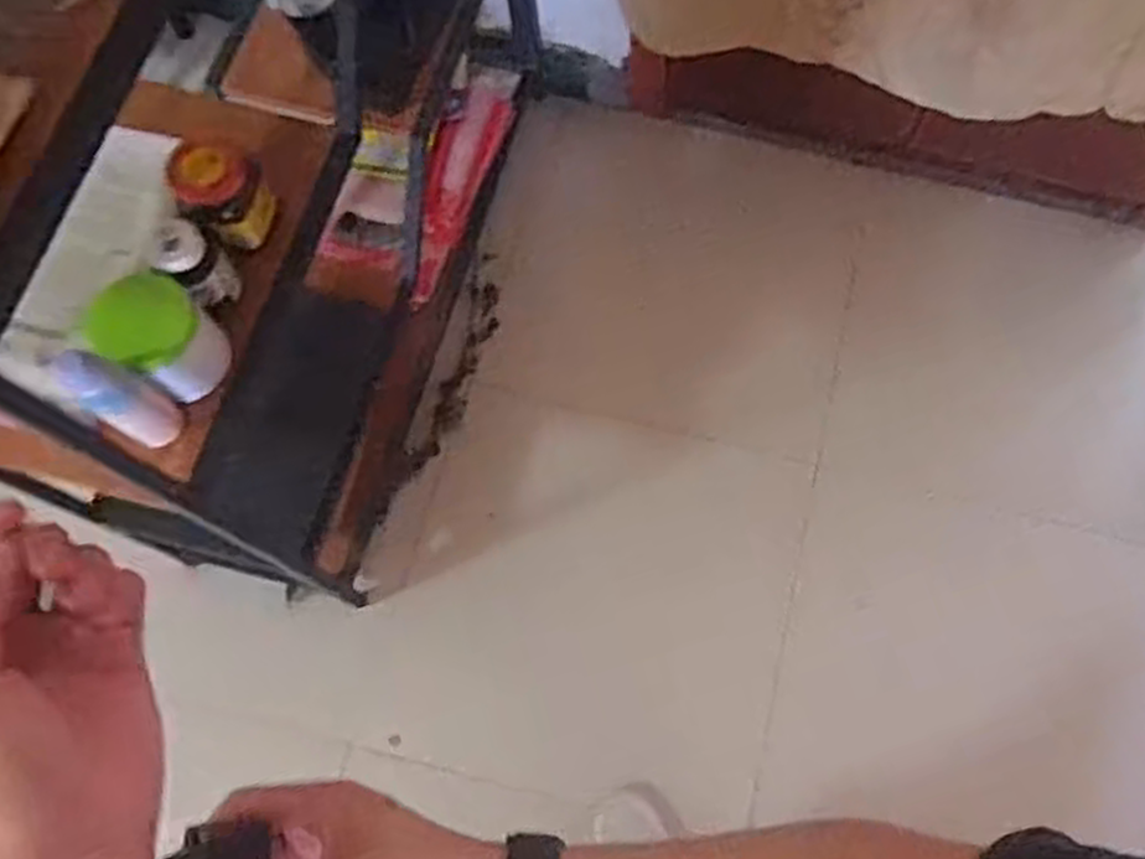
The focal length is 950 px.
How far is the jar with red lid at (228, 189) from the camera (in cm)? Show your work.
Endpoints: (170, 154), (273, 226)
True span ≈ 12.1 cm
Apparent span = sqrt((273 - 170)^2 + (226 - 154)^2) = 126 px
Distance from the camera = focal length * true span / apparent span = 950 * 12.1 / 126 = 91.2 cm
